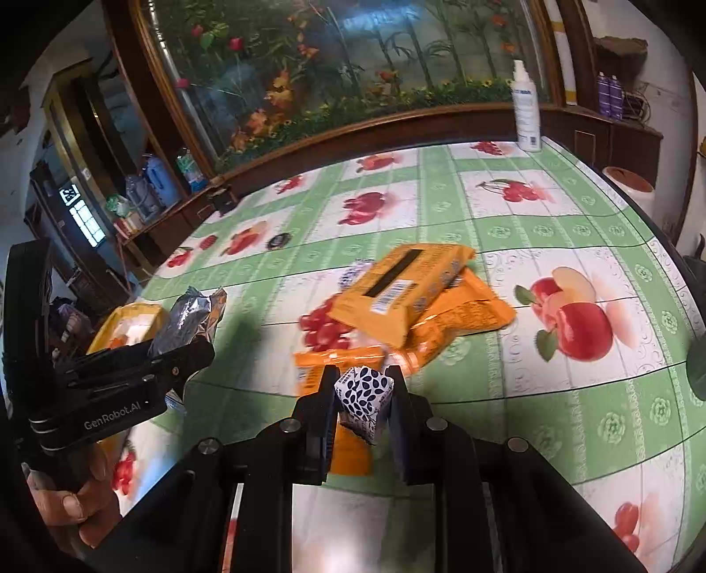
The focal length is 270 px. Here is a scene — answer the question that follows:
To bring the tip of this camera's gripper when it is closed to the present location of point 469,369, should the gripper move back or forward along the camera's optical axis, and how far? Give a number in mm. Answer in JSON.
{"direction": "forward", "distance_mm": 28}

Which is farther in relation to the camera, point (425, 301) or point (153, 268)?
point (153, 268)

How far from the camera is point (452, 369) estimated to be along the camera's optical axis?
16.2 centimetres

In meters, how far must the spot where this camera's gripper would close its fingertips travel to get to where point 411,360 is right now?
0.05

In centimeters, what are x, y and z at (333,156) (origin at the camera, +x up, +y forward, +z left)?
(66.8, 109.9, 12.1)

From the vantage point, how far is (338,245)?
300 mm

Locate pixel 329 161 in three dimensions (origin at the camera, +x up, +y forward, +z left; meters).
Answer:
(0.650, 1.121, 0.140)

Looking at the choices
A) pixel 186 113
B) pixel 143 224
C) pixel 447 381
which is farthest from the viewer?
pixel 143 224

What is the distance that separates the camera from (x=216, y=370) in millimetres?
224

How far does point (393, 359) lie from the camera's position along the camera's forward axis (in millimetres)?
176

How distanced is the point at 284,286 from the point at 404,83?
1.14m

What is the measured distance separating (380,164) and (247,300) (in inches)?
13.66

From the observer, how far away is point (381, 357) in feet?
0.57

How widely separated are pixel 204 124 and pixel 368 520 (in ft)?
5.48

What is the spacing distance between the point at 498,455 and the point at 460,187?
1.085ft

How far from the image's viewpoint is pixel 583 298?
6.19 inches

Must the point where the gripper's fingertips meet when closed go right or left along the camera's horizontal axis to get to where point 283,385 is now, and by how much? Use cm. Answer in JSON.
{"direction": "left", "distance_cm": 5.9}

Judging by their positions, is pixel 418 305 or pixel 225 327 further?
pixel 225 327

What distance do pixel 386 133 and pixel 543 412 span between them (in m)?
1.17

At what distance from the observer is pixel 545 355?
0.469ft

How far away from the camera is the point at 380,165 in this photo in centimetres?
45.2

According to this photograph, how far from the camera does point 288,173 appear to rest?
46.46 inches

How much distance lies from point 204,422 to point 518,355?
243 mm

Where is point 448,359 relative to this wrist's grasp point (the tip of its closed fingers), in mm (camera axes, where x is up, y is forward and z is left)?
(1, 39, -56)

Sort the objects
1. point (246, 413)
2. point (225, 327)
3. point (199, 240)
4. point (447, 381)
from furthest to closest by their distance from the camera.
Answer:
point (199, 240) → point (225, 327) → point (246, 413) → point (447, 381)

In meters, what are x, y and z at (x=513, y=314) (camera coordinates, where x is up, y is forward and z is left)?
(-0.007, 0.160, -0.102)

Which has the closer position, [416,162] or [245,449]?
[245,449]
